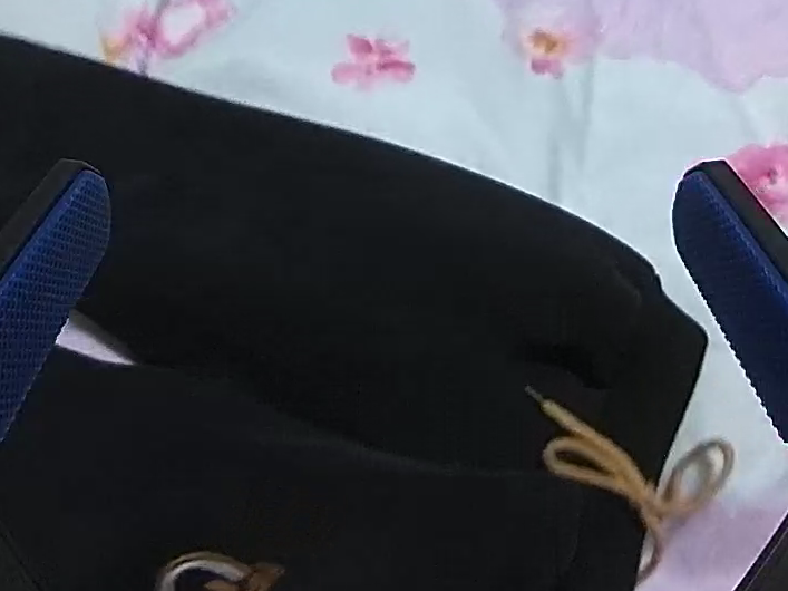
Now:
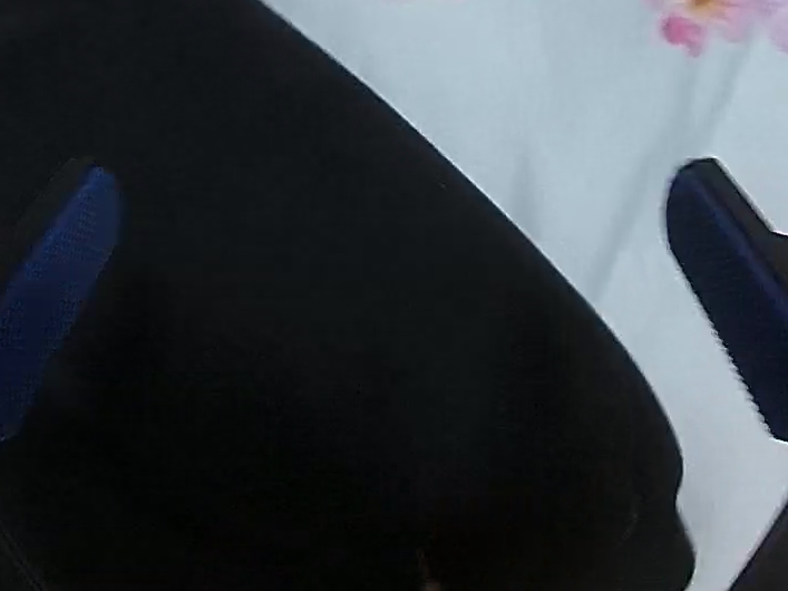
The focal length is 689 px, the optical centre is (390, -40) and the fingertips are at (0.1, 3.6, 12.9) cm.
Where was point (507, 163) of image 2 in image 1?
[474, 158]
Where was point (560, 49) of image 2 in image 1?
[476, 93]
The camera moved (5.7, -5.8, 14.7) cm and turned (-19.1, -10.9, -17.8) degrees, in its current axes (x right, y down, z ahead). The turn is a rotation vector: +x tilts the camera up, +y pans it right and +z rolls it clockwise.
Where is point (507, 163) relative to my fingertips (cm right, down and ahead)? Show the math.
In image 1: (474, 158)
Lens distortion: small
Corrected for the turn = (474, 158) rotated by (19.1, 10.9, 17.8) degrees = (574, -35)
Disparity in y = -35 - 163 = -198 px
Pixels from centre = -35 - (-40) = 5 px
Depth = (focal length × move down - pixels from centre × move ahead) / disparity = (689 × (-5.8) - 5 × 14.7) / (-198) = (-3996.2 - 73.5) / (-198) = -4069.7 / (-198) = 20.6 cm
Right of the camera ≈ 3.7 cm
Down from the camera ≈ 6.3 cm
Offset = (right, down, depth) - fingertips = (3.7, 6.3, 20.6) - (0.1, 3.6, 12.9) = (3.6, 2.7, 7.7) cm
If I closed now, would that point be between the fingertips? no
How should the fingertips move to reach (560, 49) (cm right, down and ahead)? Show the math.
In image 1: (476, 93)
Lens distortion: small
Corrected for the turn = (476, 93) rotated by (19.1, 10.9, 17.8) degrees = (600, -94)
Disparity in y = -94 - 49 = -143 px
Pixels from centre = -94 - (-40) = -54 px
Depth = (focal length × move down - pixels from centre × move ahead) / disparity = (689 × (-5.8) - (-54) × 14.7) / (-143) = (-3996.2 - (-793.8)) / (-143) = -3202.4 / (-143) = 22.4 cm
Right of the camera ≈ 5.7 cm
Down from the camera ≈ 3.0 cm
Offset = (right, down, depth) - fingertips = (5.7, 3.0, 22.4) - (0.1, 3.6, 12.9) = (5.6, -0.6, 9.5) cm
If I closed now, would that point be between the fingertips? no
